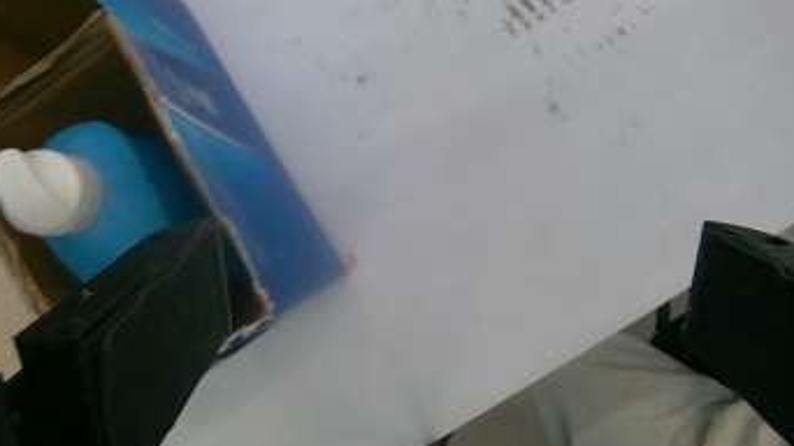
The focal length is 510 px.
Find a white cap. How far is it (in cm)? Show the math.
Location: (42, 182)
Edge pixels: (44, 149), (44, 235)
Apparent size = 235 - 149 = 86 px
Actual size ≈ 3.3 cm
Depth = focal length * actual size / apparent size = 510 * 3.3 / 86 = 19.6 cm
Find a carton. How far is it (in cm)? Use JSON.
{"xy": [94, 61], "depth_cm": 24.2}
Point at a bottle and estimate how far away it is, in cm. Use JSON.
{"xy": [94, 191], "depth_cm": 20.1}
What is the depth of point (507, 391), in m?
0.37
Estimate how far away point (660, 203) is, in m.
0.36
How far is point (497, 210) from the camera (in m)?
0.37
